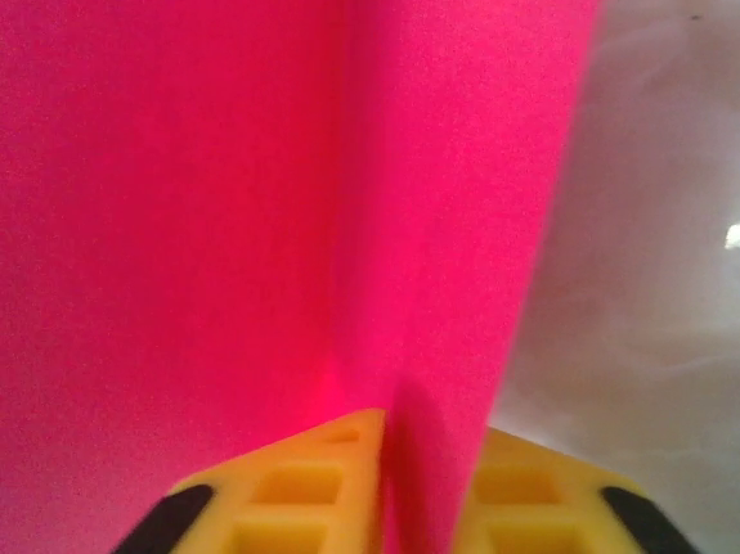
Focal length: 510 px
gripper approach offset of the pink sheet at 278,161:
5.2 cm.
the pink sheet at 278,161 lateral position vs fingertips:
Left by 3.2 cm.
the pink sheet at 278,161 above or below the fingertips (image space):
Above.
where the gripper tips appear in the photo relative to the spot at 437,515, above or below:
Above.
